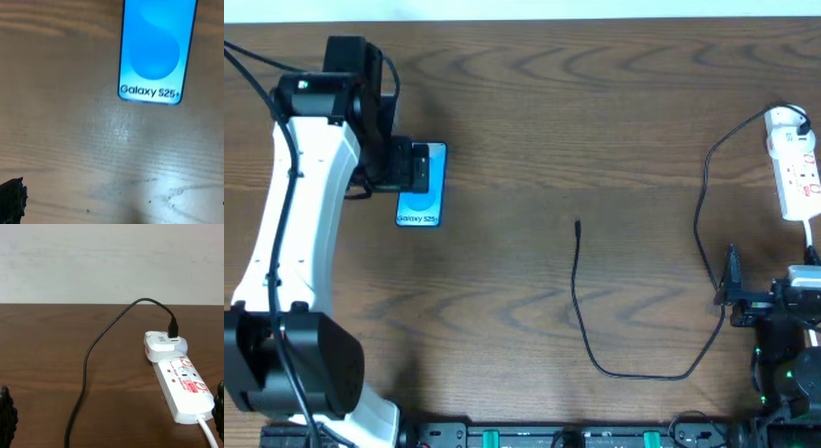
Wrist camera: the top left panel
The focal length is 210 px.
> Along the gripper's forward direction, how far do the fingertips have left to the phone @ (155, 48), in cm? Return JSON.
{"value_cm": 16.6}
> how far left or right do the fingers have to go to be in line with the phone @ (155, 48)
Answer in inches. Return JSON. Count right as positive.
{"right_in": 1.2}
